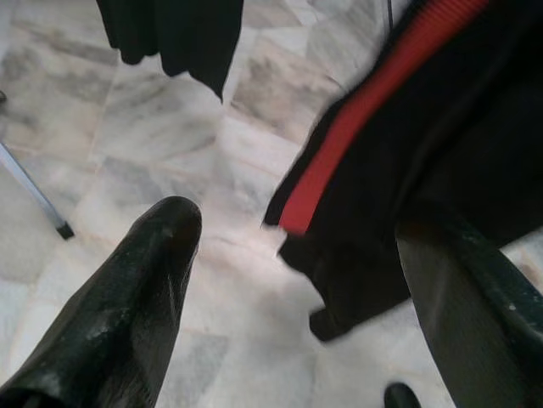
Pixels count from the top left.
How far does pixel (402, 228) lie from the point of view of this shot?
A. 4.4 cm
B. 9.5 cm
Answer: B
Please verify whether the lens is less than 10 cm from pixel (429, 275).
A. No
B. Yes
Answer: B
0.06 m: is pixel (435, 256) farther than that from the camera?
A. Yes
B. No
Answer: A
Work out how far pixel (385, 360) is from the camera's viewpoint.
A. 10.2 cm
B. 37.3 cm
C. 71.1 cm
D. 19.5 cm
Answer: C
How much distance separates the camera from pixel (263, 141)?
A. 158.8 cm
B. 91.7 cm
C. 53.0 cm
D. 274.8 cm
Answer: B
